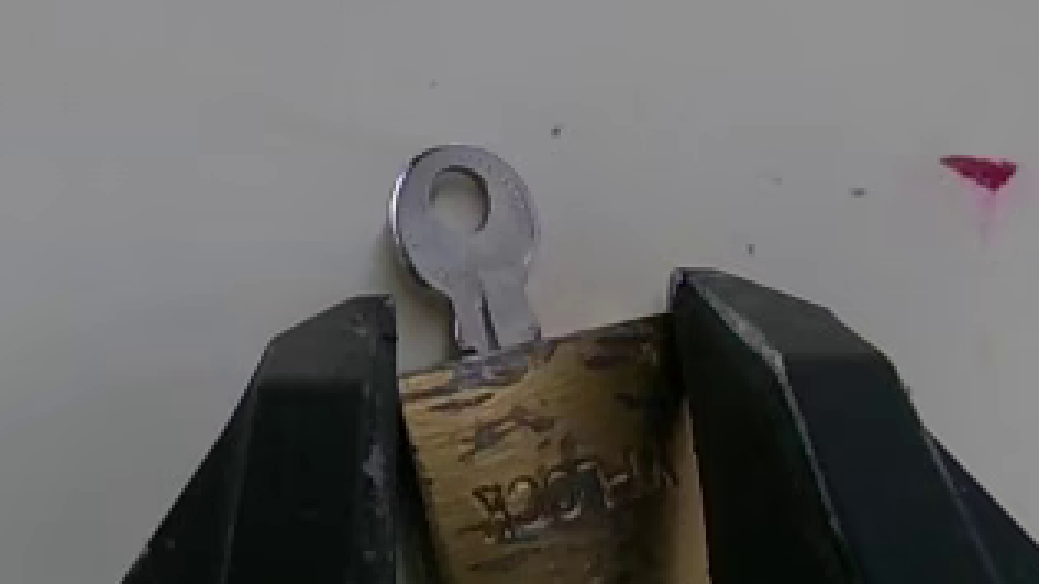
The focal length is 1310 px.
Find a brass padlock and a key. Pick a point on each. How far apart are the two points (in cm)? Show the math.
Brass padlock: pixel (555, 539), depth: about 9.5 cm
Key: pixel (470, 242), depth: about 10.6 cm
Offset in the image plane: about 2.2 cm
Depth offset = 10.6 - 9.5 = 1.1 cm
Total distance = sqrt(offset in the image plane^2 + depth offset^2) = sqrt(2.2^2 + 1.1^2) = 2.5 cm
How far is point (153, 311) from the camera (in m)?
0.105
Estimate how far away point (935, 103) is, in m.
0.117
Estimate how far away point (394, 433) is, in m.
0.092
